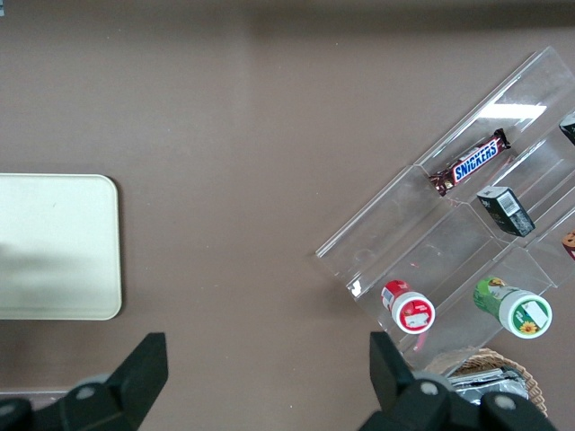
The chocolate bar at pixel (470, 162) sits 21.8 inches from the camera.
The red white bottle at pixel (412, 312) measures 1.8 inches across.
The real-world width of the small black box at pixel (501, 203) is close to 1.6 inches.
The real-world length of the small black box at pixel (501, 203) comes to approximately 3.0 inches.
